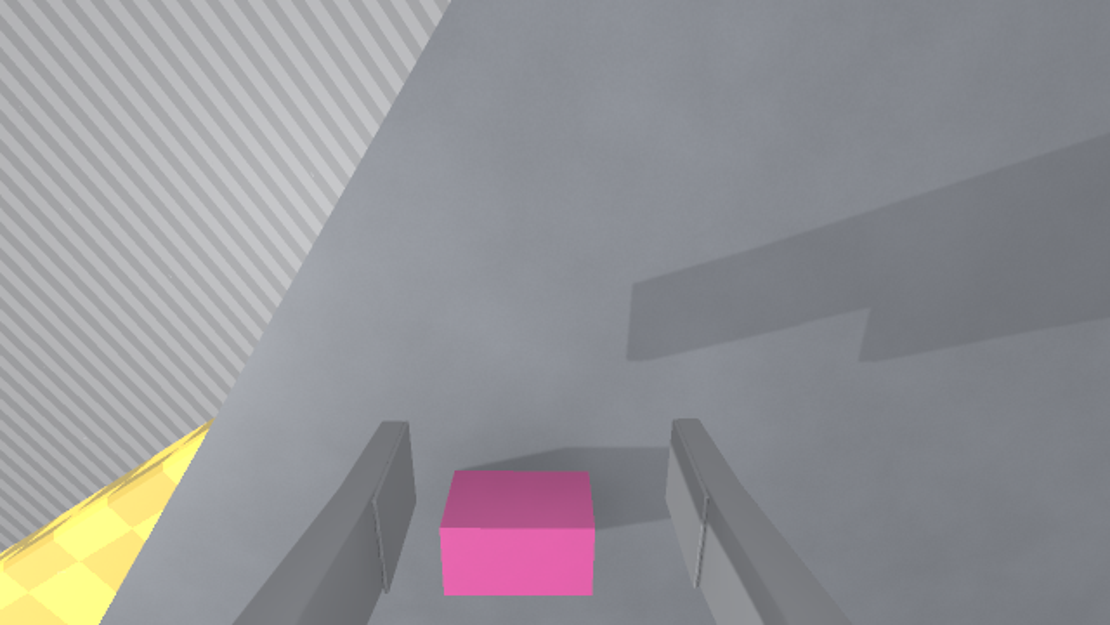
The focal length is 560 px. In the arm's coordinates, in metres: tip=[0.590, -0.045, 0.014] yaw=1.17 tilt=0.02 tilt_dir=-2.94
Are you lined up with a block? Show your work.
Block: at (517, 533)
Where the gripper would land: (543, 378)
Error right in the picture ≈ -0.008 m
Error up in the picture ≈ -0.036 m
Picture right, in the arm's axes = (cos(yaw), sin(yaw)) = (cos(1.17), sin(1.17)) = (0.390, 0.921)
Picture up, in the arm's axes = (-sin(yaw), cos(yaw)) = (-0.921, 0.390)
Move = error right · picture right + error up · picture up = -0.008 · (0.390, 0.921) + (-0.036) · (-0.921, 0.390) = (0.030, -0.021) m
Goal = tip + move = (0.590, -0.045) + (0.030, -0.021) = (0.620, -0.066) m
Length of the move = √(0.030² + (-0.021)²) = 0.037 m
Lined up (within 0.02 m)? 0.037 ≥ 0.02, so no
